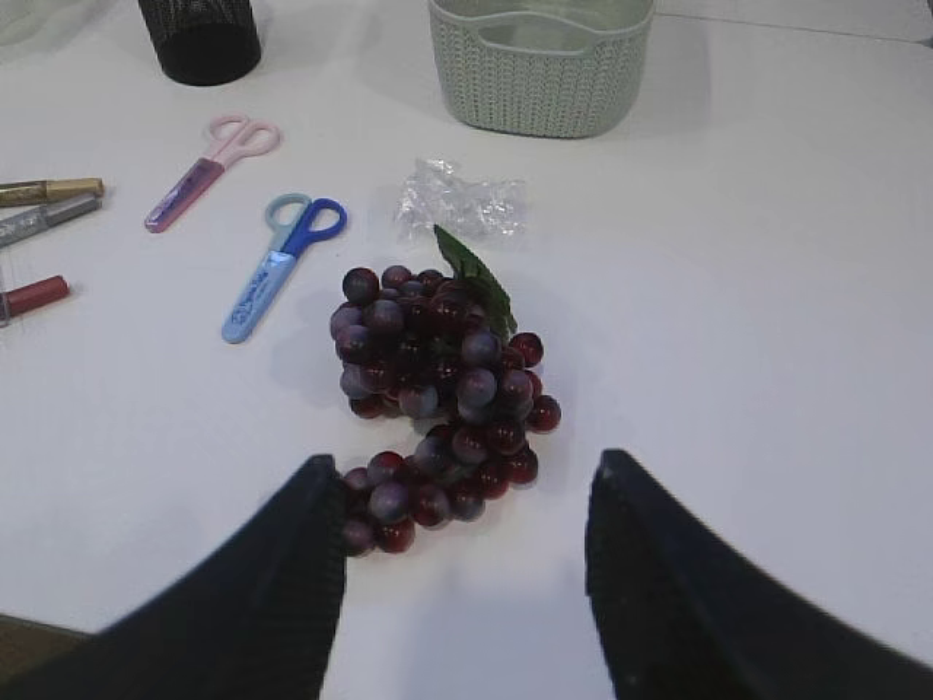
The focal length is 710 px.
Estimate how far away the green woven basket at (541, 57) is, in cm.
49.2
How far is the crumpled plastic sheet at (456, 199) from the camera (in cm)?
48.9
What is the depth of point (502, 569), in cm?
33.6
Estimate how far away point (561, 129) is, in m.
0.518
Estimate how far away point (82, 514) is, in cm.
35.0
